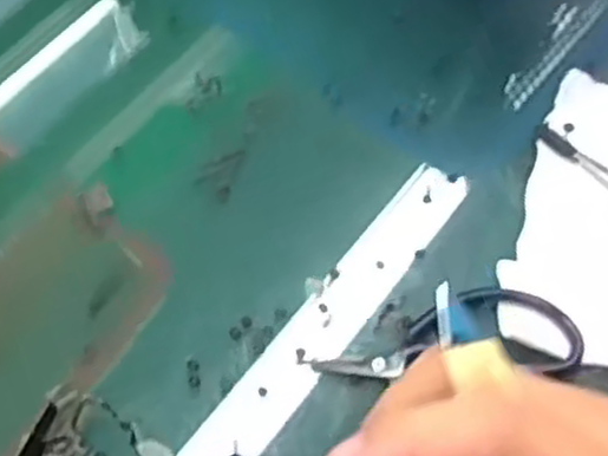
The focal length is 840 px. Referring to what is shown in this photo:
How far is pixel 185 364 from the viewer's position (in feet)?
1.232

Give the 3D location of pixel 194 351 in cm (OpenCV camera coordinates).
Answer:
(-5.0, 5.4, 37.8)

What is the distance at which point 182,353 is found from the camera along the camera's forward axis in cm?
37.6

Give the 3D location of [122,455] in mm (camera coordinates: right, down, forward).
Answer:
(-77, 94, 357)

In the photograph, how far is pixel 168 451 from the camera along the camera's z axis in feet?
1.179

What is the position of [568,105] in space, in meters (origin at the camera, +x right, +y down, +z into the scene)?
(0.130, -0.062, 0.439)

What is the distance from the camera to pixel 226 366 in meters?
0.380

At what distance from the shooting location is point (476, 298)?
394 mm

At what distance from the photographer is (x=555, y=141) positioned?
16.80 inches

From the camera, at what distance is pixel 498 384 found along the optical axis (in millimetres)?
216

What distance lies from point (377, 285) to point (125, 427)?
644mm

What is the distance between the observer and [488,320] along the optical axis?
39.3 centimetres

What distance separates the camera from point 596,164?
422mm
